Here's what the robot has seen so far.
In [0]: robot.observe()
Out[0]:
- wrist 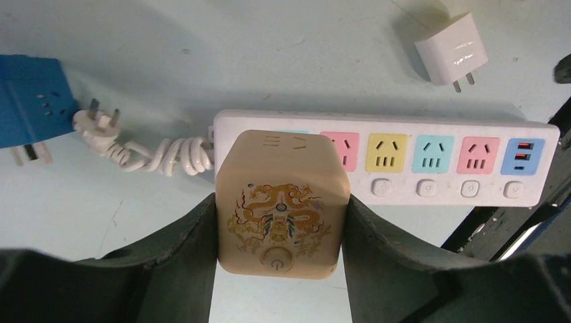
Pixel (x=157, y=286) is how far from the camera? Estimated at 6.2 cm.
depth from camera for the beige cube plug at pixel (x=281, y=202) It's 11.9 cm away.
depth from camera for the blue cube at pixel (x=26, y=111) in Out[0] 19.6 cm, roughly.
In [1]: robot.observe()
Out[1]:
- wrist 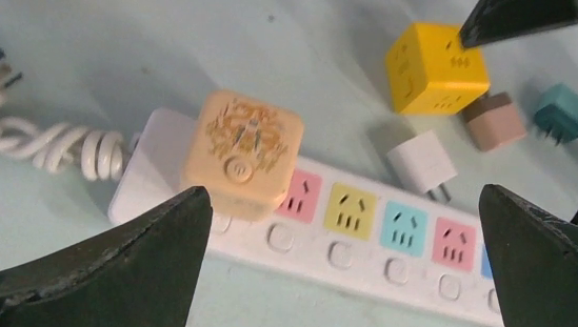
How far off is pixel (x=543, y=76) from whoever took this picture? I'd estimate 44.0 cm.
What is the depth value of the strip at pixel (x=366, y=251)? Roughly 30.6 cm.
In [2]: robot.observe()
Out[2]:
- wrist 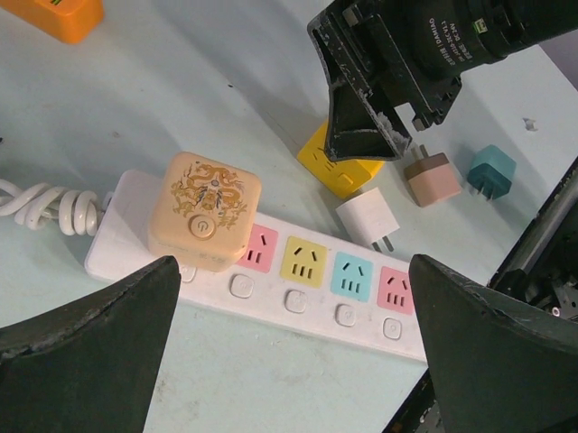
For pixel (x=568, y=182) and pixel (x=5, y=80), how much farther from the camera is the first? Pixel (x=568, y=182) is farther by 18.5 cm.
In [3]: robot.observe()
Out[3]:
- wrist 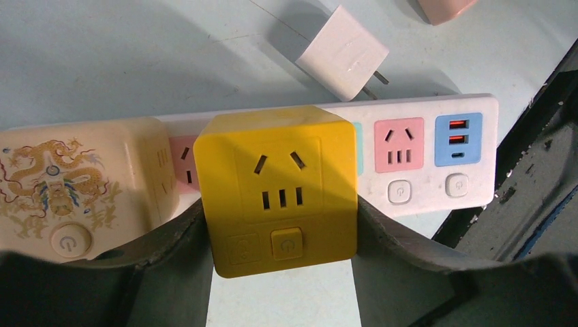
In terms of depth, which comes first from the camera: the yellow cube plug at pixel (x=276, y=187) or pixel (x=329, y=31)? That would be the yellow cube plug at pixel (x=276, y=187).
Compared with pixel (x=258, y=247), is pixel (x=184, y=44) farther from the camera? yes
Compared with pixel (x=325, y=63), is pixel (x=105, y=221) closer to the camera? yes
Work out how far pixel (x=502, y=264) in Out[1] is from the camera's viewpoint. Close to 12.2 cm.
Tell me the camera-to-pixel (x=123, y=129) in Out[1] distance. 32.5 cm from the camera.
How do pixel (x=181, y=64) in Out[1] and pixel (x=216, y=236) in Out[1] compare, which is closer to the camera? Looks like pixel (x=216, y=236) in Out[1].
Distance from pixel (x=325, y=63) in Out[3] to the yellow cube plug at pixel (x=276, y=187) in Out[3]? approx 10.1 cm
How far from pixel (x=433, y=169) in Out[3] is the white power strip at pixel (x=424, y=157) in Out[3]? About 1.2 cm.
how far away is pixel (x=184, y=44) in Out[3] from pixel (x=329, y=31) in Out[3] Around 9.3 cm, point to point.
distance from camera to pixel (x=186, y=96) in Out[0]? I'd say 25.1 cm.
